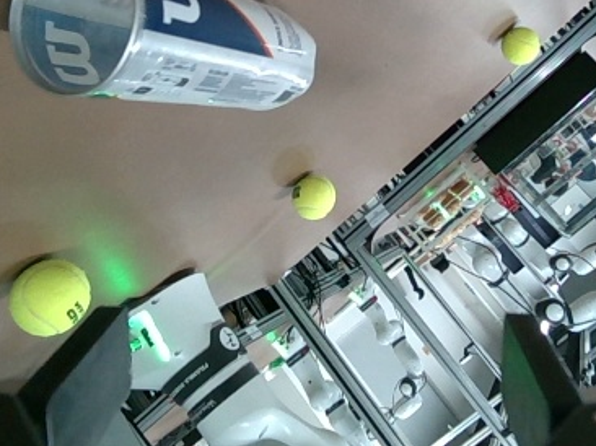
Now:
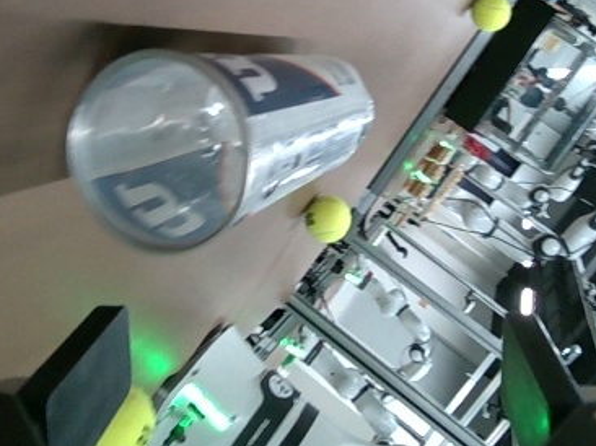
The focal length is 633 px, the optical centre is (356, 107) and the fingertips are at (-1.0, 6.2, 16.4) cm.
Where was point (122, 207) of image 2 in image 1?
[42, 38]
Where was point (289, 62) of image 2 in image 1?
out of view
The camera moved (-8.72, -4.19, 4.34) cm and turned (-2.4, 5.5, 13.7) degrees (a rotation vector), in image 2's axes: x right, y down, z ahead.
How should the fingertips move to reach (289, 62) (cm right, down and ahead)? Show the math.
Same point in image 1: out of view, so can't triangulate
Estimated depth ≈ 30.5 cm
Right of the camera = (x − centre x) × depth / focal length = (289 − 356) × 30.5 / 633 = -3.2 cm
Down from the camera = (y − centre y) × depth / focal length = (62 − 107) × 30.5 / 633 = -2.2 cm
Offset = (right, down, depth) − fingertips = (-3.2, -2.2, 30.5) − (-1.0, 6.2, 16.4) = (-2.2, -8.4, 14.1) cm
Between the fingers? no
